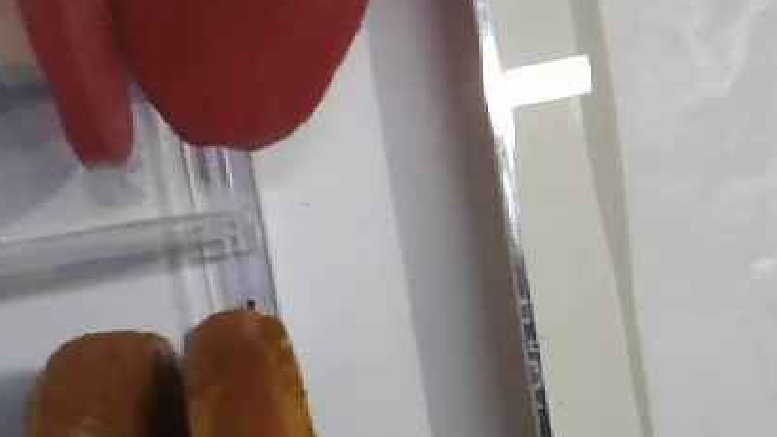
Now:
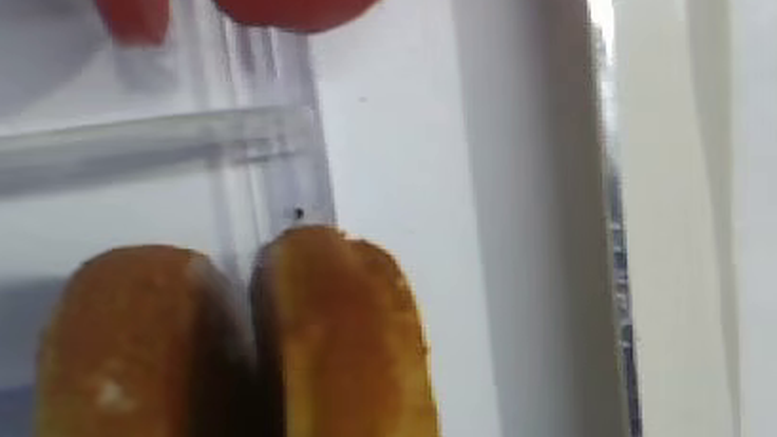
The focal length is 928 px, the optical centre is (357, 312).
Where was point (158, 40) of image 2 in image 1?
[122, 161]
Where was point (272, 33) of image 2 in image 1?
[224, 151]
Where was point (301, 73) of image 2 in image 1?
[250, 183]
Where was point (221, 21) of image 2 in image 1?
[180, 143]
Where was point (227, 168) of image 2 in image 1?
[186, 267]
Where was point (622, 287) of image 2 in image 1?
[533, 355]
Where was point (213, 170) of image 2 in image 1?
[174, 269]
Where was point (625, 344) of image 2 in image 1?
[540, 405]
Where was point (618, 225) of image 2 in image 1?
[526, 300]
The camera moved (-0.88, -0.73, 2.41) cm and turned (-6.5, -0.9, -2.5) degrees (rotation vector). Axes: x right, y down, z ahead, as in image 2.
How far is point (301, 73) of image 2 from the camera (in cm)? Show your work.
Same point in image 1: (250, 183)
Lens distortion: small
With the camera's turn undone = (250, 183) rotated by (6.5, 0.9, 2.5) degrees = (271, 69)
Shift in x = 271 - 301 = -30 px
Pixels from centre = 271 - 357 = -86 px
Depth = (focal length * move right - pixels from centre * move ahead) / shift = (928 * (-0.88) - (-86) * 2.41) / (-30) = (-816.64 - (-207.26)) / (-30) = -609.38 / (-30) = 20.3 cm
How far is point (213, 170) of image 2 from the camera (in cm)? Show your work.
Same point in image 1: (174, 269)
Lens distortion: small
With the camera's turn undone = (174, 269) rotated by (6.5, 0.9, 2.5) degrees = (191, 155)
Shift in x = 191 - 213 = -22 px
Pixels from centre = 191 - 357 = -166 px
Depth = (focal length * move right - pixels from centre * move ahead) / shift = (928 * (-0.88) - (-166) * 2.41) / (-22) = (-816.64 - (-400.06)) / (-22) = -416.58 / (-22) = 18.9 cm
